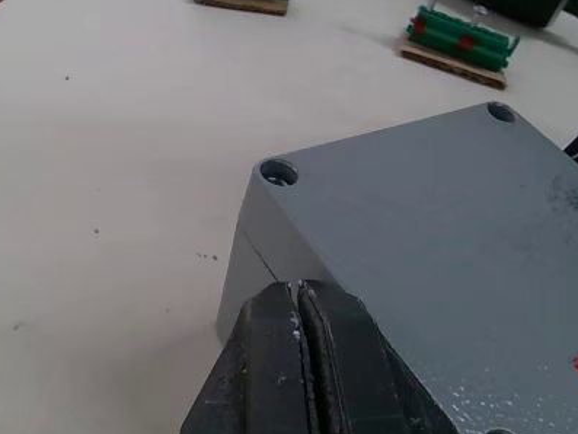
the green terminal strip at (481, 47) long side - 5 cm
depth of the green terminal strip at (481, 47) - 25 cm
